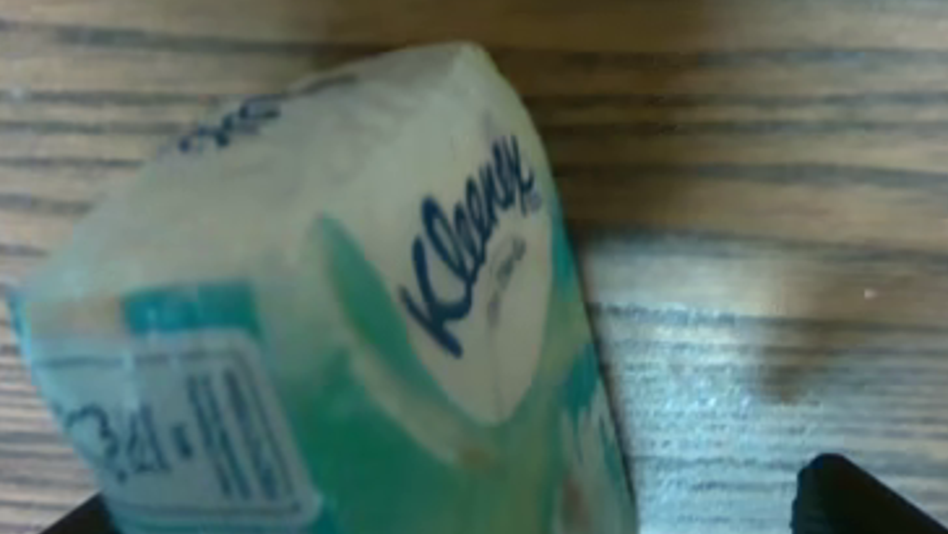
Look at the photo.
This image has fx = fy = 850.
In the wrist camera, up or down from the end effector centerline, how far is the Kleenex pack, in millimetres?
Answer: up by 40mm
Right or left: which way to slide the gripper toward the Kleenex pack?
Answer: left
